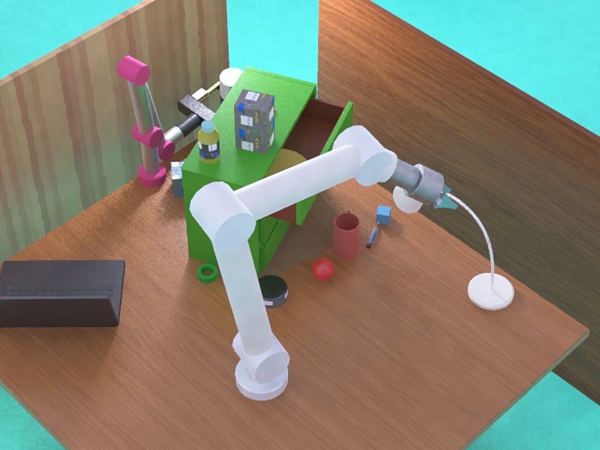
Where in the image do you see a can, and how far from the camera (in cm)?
(273,290), 310.2 cm

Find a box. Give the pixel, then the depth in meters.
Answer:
[254, 121], 2.961 meters

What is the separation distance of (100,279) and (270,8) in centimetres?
207.2

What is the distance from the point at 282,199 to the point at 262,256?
23.39 inches

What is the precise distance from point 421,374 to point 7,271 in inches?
42.05

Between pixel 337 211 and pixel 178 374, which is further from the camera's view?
pixel 337 211

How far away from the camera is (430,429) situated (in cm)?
286.8

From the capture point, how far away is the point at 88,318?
3.01 meters

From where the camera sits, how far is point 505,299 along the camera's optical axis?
3109mm

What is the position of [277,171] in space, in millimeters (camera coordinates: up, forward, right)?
(133, 3123, -55)

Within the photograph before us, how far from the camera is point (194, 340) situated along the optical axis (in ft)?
9.97

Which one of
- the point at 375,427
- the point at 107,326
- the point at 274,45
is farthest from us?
the point at 274,45

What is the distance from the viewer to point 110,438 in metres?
2.85

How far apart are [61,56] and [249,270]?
2.946 feet

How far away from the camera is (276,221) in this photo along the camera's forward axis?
3149mm

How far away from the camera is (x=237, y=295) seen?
2644 millimetres

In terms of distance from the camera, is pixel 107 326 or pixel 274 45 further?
pixel 274 45

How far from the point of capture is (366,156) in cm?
273.3

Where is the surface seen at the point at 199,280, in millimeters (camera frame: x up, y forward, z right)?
(-140, 3165, -252)
